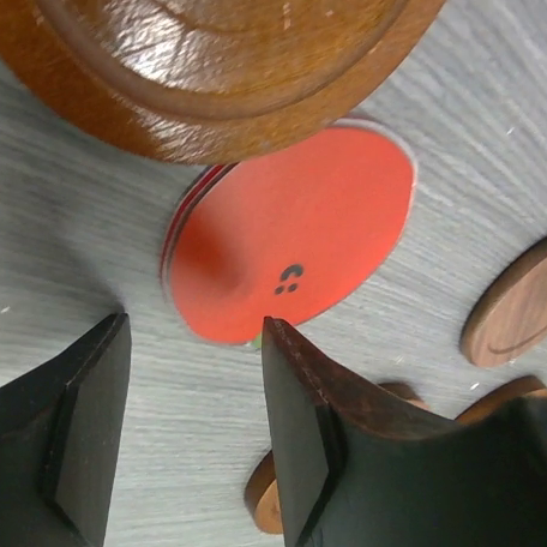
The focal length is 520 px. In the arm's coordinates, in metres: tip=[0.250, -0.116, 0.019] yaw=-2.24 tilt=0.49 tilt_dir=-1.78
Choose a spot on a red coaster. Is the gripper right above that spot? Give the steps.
Red coaster: pixel (286, 228)
Where the gripper would land: (182, 312)
Error right in the picture: about 0.033 m
Error up in the picture: about 0.021 m
Picture right, in the arm's axes = (cos(yaw), sin(yaw)) = (cos(-2.24), sin(-2.24)) = (-0.620, -0.784)
Picture up, in the arm's axes = (-sin(yaw), cos(yaw)) = (0.784, -0.620)
Move = error right * picture right + error up * picture up = 0.033 * (-0.620, -0.784) + 0.021 * (0.784, -0.620) = (-0.004, -0.039) m
Goal = tip + move = (0.250, -0.116) + (-0.004, -0.039) = (0.246, -0.155) m
Length of the move = sqrt((-0.004)^2 + (-0.039)^2) = 0.039 m
Lined up (within 0.02 m)? 0.039 >= 0.02, so no
